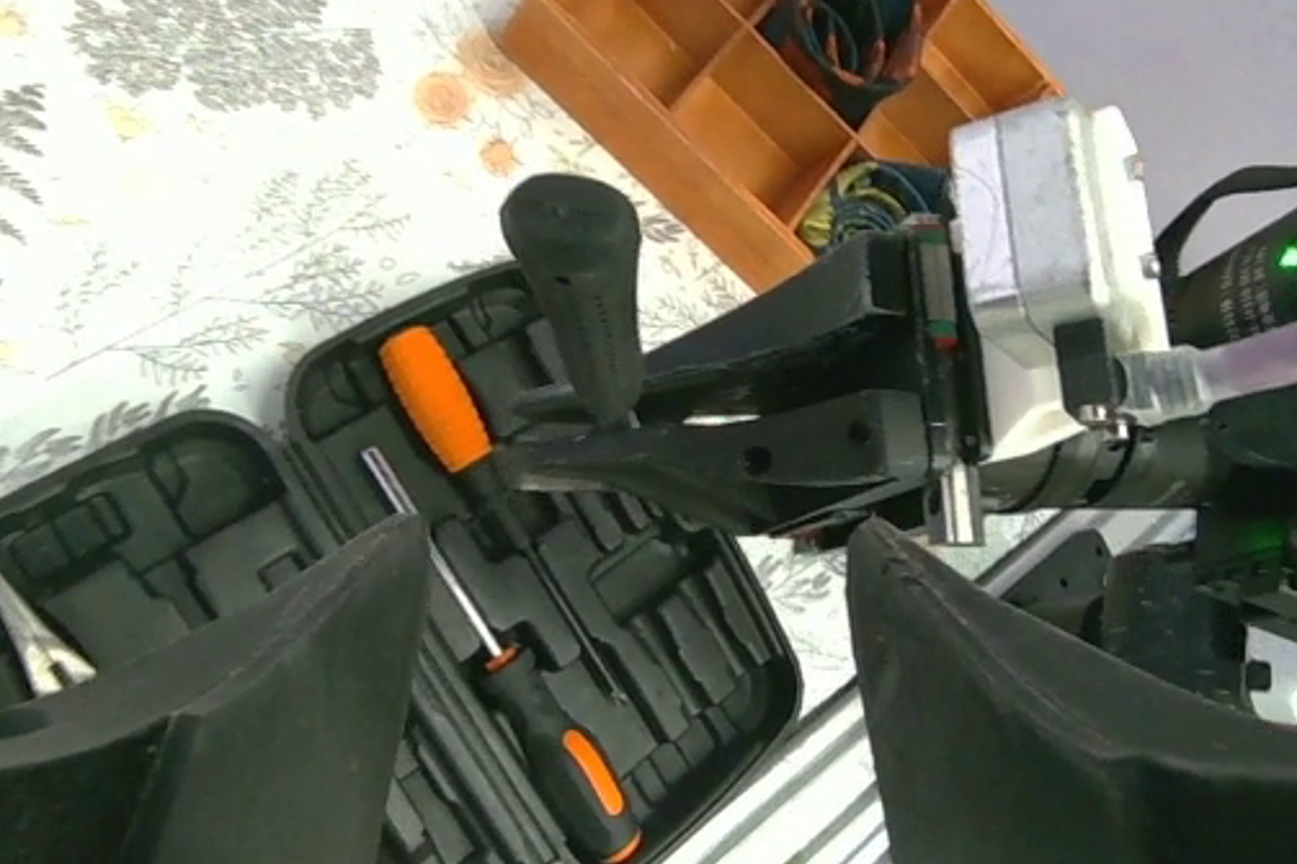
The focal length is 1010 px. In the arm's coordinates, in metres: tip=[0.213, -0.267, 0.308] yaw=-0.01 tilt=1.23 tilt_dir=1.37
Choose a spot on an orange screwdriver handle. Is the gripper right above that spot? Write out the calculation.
Orange screwdriver handle: pixel (426, 380)
Going straight down, the gripper lands at: (295, 655)
Error right in the picture ~ 0.036 m
Error up in the picture ~ 0.112 m
Picture right, in the arm's axes = (cos(yaw), sin(yaw)) = (cos(-0.01), sin(-0.01)) = (1.000, -0.010)
Picture up, in the arm's axes = (-sin(yaw), cos(yaw)) = (0.010, 1.000)
Move = error right * picture right + error up * picture up = 0.036 * (1.000, -0.010) + 0.112 * (0.010, 1.000) = (0.037, 0.112) m
Goal = tip + move = (0.213, -0.267) + (0.037, 0.112) = (0.250, -0.155) m
Distance to move = sqrt(0.037**2 + 0.112**2) = 0.118 m
Lined up (within 0.02 m)? 0.118 >= 0.02, so no
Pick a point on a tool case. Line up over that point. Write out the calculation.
Tool case: pixel (163, 535)
Going straight down, the gripper lands at: (295, 655)
Error right in the picture ~ -0.054 m
Error up in the picture ~ 0.042 m
Picture right, in the arm's axes = (cos(yaw), sin(yaw)) = (cos(-0.01), sin(-0.01)) = (1.000, -0.010)
Picture up, in the arm's axes = (-sin(yaw), cos(yaw)) = (0.010, 1.000)
Move = error right * picture right + error up * picture up = -0.054 * (1.000, -0.010) + 0.042 * (0.010, 1.000) = (-0.054, 0.043) m
Goal = tip + move = (0.213, -0.267) + (-0.054, 0.043) = (0.159, -0.224) m
Distance to move = sqrt((-0.054)**2 + 0.043**2) = 0.069 m
Lined up before moving (within 0.02 m)? 0.069 >= 0.02, so no
